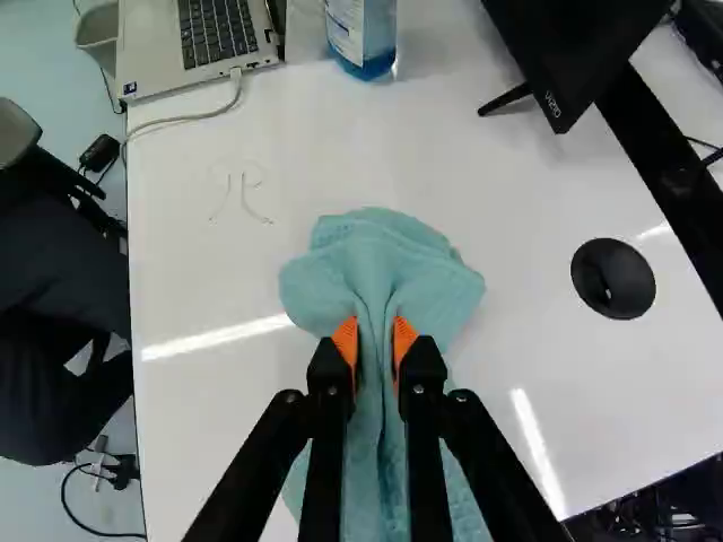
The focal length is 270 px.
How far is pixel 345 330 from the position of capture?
154mm

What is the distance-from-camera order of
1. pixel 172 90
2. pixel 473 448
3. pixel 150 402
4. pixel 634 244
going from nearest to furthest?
pixel 473 448
pixel 150 402
pixel 634 244
pixel 172 90

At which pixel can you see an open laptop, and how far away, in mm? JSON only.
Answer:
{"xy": [205, 38], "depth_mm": 367}

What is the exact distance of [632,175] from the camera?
0.316 m

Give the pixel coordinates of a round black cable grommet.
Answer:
(612,277)

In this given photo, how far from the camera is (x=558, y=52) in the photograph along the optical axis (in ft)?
0.831

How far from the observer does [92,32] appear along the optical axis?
101.5 centimetres

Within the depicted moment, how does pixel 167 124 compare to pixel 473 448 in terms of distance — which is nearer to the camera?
pixel 473 448

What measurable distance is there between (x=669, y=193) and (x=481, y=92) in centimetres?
26.4

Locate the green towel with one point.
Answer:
(390, 264)

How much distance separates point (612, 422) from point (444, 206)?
0.881 ft

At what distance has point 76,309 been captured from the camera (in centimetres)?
49.6

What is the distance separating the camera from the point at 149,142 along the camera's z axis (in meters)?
0.339

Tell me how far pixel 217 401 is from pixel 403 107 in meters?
0.399

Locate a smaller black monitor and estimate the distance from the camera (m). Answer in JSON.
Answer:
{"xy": [571, 46], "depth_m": 0.239}

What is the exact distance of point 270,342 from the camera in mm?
272

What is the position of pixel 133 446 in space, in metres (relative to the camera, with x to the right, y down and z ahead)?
(-0.846, 0.587, 0.941)

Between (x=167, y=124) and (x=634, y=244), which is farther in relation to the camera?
(x=167, y=124)

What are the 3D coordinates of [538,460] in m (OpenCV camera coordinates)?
(0.151, 0.161, 0.242)

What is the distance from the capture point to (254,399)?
0.258 meters

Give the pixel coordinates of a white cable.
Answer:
(188, 117)

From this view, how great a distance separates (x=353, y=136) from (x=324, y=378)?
311mm
